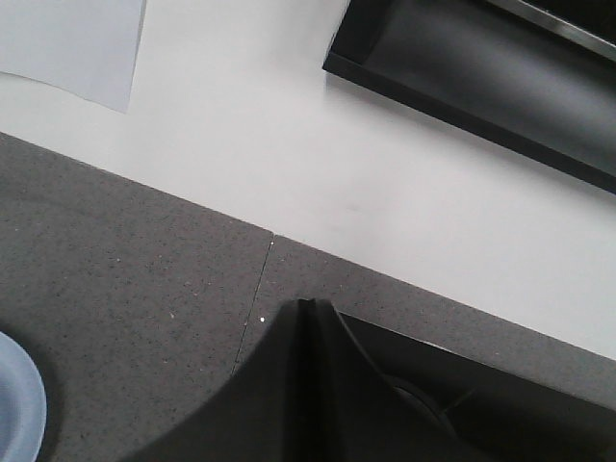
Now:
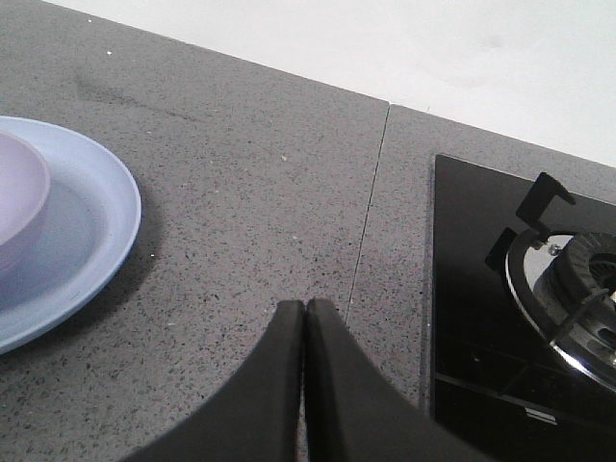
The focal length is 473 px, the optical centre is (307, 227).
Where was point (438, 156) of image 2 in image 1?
[300, 300]
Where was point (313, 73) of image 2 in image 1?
[210, 204]
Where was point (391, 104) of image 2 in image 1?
[274, 235]
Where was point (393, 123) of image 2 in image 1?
[271, 259]
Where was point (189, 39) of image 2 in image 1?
[101, 166]
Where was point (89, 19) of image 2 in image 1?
[7, 142]
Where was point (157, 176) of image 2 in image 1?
[62, 349]
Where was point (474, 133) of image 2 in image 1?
[337, 264]
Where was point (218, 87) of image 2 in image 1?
[123, 228]
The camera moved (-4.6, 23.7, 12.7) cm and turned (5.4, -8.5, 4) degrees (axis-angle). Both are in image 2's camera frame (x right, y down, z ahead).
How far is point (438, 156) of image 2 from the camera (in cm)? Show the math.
Match in image 1: (300, 300)
Lens distortion: small
Without the rotation = (300, 300) rotated by (-5.4, 8.5, -4) degrees = (378, 345)
Parallax in y = 345 - 156 = 189 px
Pixels from centre = 345 - 227 = 118 px
Depth = (focal length · move down - pixels from centre · move ahead) / parallax = (473 · 23.7 - 118 · 12.7) / 189 = (11210.1 - 1498.6) / 189 = 9711.5 / 189 = 51.4 cm
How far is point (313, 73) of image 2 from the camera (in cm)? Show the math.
Match in image 1: (210, 204)
Lens distortion: small
Without the rotation = (210, 204) rotated by (-5.4, 8.5, -4) degrees = (282, 253)
Parallax in y = 253 - 73 = 180 px
Pixels from centre = 253 - 227 = 26 px
Depth = (focal length · move down - pixels from centre · move ahead) / parallax = (473 · 23.7 - 26 · 12.7) / 180 = (11210.1 - 330.2) / 180 = 10879.9 / 180 = 60.4 cm
